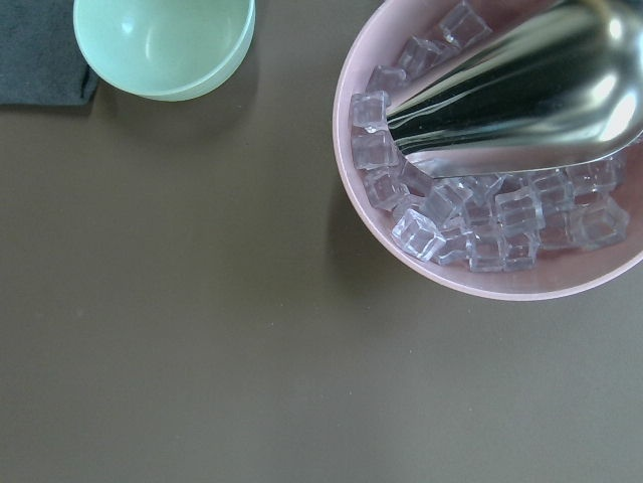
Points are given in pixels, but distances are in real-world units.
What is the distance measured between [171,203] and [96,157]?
0.254 ft

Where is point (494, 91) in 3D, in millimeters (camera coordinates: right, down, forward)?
(96, -83, 260)

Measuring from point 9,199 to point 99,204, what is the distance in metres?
0.083

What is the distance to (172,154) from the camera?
38.1 centimetres

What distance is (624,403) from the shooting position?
325 mm

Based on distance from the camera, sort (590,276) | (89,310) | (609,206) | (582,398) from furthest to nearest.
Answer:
(89,310) → (582,398) → (609,206) → (590,276)

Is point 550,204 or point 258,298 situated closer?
point 550,204

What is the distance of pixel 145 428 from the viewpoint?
363 millimetres

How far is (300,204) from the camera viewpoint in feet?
1.197

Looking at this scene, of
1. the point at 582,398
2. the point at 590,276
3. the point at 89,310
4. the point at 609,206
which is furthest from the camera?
the point at 89,310

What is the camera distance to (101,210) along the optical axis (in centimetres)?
38.3

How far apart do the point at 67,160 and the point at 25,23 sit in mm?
127

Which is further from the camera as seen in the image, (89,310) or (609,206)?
(89,310)

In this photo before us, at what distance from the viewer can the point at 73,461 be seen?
36.8 cm

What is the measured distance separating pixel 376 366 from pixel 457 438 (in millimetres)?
76

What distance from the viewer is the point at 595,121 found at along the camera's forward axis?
9.65 inches

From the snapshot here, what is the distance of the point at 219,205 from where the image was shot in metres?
0.372

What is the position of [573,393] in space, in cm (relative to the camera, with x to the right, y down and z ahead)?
(17.8, 10.9, 33.0)

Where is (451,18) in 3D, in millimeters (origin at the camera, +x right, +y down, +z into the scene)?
(83, -143, 300)

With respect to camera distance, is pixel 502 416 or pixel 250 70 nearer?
pixel 502 416

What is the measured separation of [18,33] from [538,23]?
1.347 feet

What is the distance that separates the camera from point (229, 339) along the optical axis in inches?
14.25

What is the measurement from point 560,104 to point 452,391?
0.208 metres
